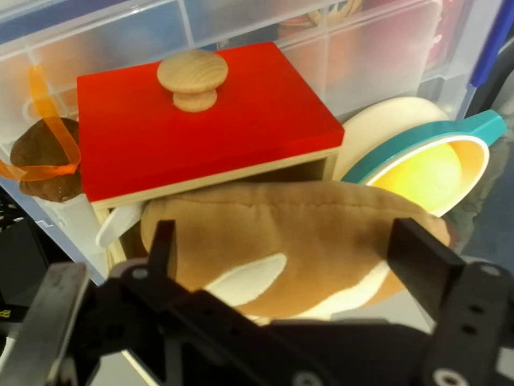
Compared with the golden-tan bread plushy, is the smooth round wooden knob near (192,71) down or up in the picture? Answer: up
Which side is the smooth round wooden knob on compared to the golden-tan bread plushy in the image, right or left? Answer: left
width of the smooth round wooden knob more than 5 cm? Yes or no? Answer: no
